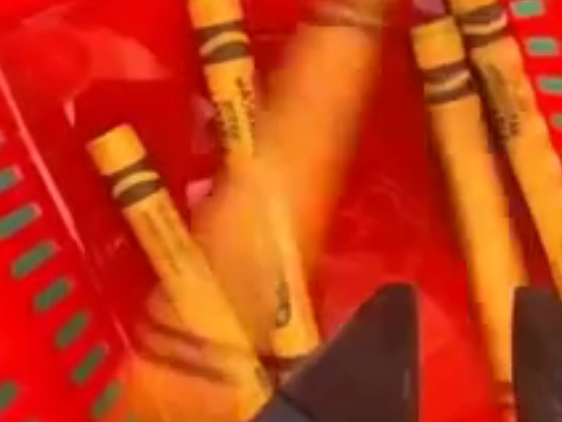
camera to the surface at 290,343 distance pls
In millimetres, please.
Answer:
approximately 156 mm
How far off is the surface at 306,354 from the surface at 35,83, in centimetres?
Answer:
approximately 6.8 cm
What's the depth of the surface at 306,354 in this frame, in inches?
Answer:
approximately 6.2 in
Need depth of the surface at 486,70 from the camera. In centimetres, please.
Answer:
approximately 14.5 cm
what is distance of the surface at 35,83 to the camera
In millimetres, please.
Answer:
approximately 157 mm
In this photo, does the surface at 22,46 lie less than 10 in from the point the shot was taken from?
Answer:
yes
